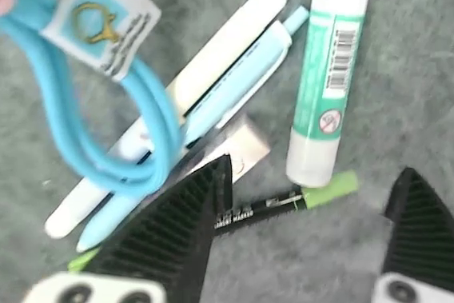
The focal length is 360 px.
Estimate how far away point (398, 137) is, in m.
0.165
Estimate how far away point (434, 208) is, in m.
0.106
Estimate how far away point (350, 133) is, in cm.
16.3
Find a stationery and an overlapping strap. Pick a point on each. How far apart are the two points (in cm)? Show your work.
Stationery: pixel (332, 72), depth ≈ 13.9 cm
Overlapping strap: pixel (62, 111), depth ≈ 12.8 cm
Difference in the image plane ≈ 9.9 cm
Depth difference = 13.9 - 12.8 = 1.1 cm
Total distance = √(difference in the image plane² + depth difference²) = √(9.9² + 1.1²) = 10.0 cm
